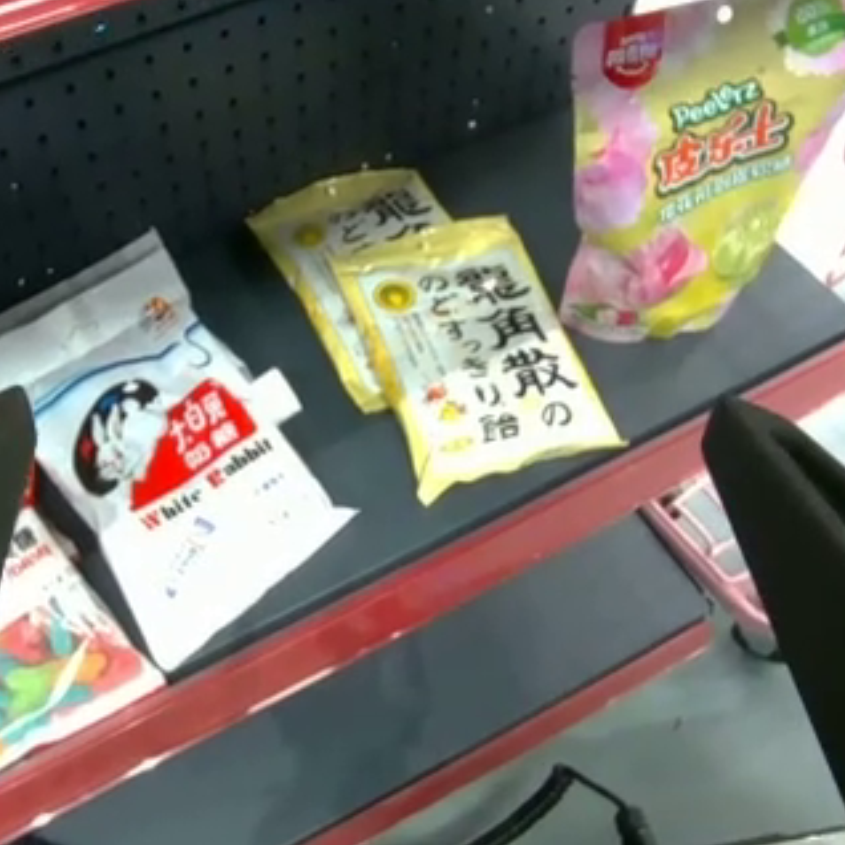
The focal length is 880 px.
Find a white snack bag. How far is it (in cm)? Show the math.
Position in the image: (179, 471)
Edges: (64, 303), (260, 597)
Size in the image = sqrt((260 - 64)^2 + (597 - 303)^2) = 353 px
True size: about 20.8 cm
Distance = focal length * true size / size in the image = 880 * 20.8 / 353 = 51.9 cm
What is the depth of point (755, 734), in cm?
94.1
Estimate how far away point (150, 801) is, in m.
0.822
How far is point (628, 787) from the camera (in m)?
0.916
